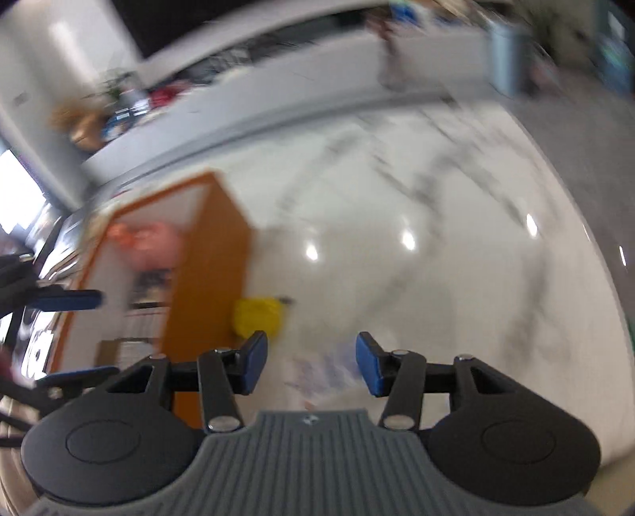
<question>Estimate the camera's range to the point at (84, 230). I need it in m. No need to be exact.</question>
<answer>0.56 metres</answer>
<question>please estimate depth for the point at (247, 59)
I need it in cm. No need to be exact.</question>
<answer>148 centimetres</answer>
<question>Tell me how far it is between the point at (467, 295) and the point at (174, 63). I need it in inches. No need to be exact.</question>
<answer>86 inches</answer>
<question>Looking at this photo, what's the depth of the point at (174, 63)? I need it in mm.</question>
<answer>1517 millimetres</answer>
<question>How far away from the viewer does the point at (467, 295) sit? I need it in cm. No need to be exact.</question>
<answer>26 centimetres</answer>
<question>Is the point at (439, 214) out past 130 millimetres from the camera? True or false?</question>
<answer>true</answer>
